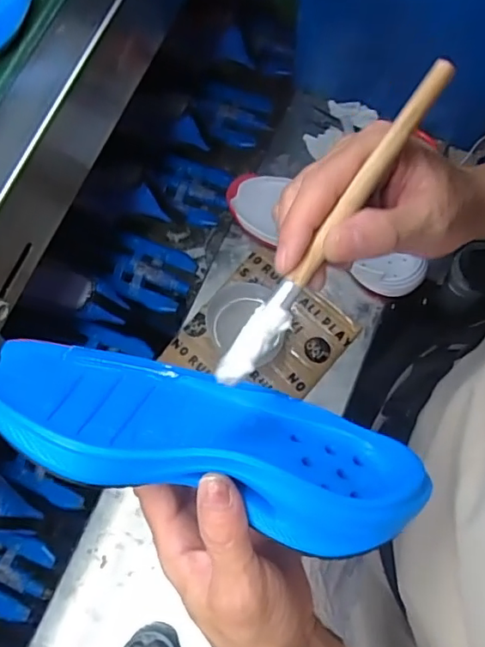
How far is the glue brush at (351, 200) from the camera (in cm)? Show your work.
Edge pixels: (453, 68), (224, 385)
Actual size across the line of sight ~ 18.9 cm
Size in pixels = sqrt((453 - 224)**2 + (385 - 68)**2) = 391 px
Focal length ~ 550 px
Distance = focal length * actual size / size in pixels = 550 * 18.9 / 391 = 26.6 cm
